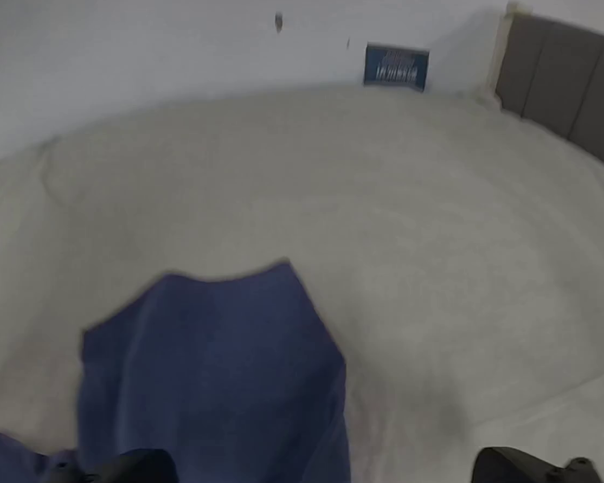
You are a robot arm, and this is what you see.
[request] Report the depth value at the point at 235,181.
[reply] 32.4cm
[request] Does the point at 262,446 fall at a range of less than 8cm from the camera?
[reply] No
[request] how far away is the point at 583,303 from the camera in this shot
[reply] 18.3cm
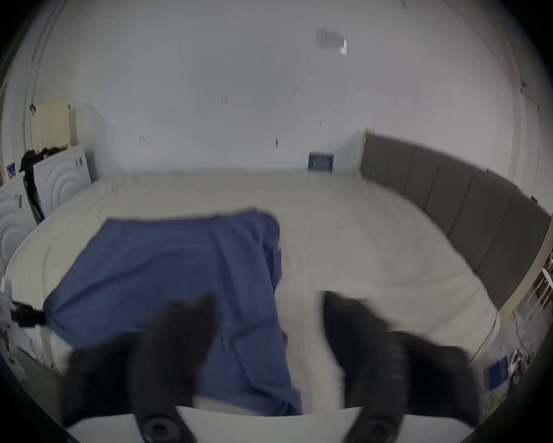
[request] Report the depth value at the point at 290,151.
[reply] 111.7cm
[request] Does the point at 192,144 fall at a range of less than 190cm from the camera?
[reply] Yes
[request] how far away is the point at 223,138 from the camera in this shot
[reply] 103.4cm
